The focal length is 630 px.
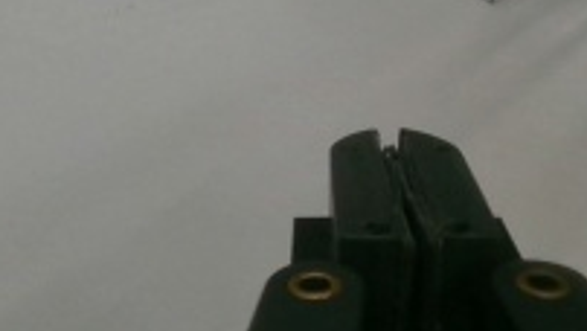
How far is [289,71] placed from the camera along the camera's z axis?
0.264 meters

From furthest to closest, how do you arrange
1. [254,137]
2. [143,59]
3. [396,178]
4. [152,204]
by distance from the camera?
[143,59], [254,137], [152,204], [396,178]

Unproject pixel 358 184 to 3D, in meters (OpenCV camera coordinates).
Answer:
(0.010, 0.003, 0.092)

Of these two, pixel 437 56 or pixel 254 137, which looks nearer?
pixel 254 137

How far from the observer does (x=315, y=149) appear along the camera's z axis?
23.8 cm

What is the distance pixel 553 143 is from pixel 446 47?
0.065m

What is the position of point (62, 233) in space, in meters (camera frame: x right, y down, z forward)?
(-0.075, 0.022, 0.211)

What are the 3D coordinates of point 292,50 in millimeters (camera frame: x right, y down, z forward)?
(0, -50, 271)

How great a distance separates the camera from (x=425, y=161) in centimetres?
9.8

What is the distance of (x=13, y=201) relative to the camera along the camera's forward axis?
217 millimetres

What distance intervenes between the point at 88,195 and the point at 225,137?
0.053 metres

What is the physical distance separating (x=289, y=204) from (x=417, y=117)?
0.068 m

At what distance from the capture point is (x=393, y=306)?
0.080 m

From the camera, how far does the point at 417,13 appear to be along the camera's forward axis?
292 mm

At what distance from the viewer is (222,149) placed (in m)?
0.236

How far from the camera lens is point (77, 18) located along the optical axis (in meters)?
0.275

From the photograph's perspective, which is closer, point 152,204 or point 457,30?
point 152,204

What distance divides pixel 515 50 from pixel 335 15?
8.3cm

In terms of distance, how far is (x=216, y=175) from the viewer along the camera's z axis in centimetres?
22.8

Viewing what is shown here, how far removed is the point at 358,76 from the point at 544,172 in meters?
0.084

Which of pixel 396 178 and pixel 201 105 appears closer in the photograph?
pixel 396 178

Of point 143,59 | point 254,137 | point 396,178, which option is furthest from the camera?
point 143,59

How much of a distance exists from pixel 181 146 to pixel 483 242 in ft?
0.561
